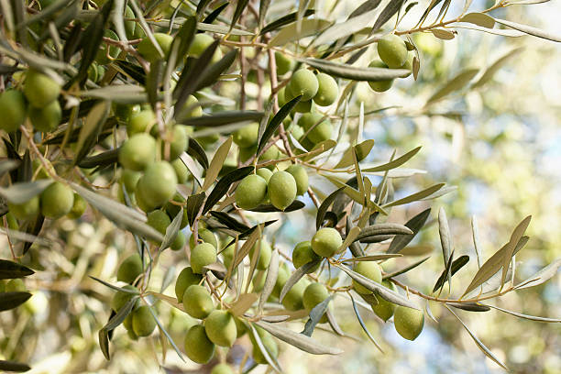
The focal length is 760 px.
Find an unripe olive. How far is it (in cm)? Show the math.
Location: (158, 183)
Edge pixels: (150, 205), (165, 161)
Size in pixels = √((165 - 150)² + (205 - 161)²) = 46 px
Actual size ≈ 2.2 cm
Depth = focal length · actual size / size in pixels = 760 · 2.2 / 46 = 36.3 cm
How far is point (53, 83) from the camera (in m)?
0.379
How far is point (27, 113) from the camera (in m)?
0.392
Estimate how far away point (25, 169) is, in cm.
41.8
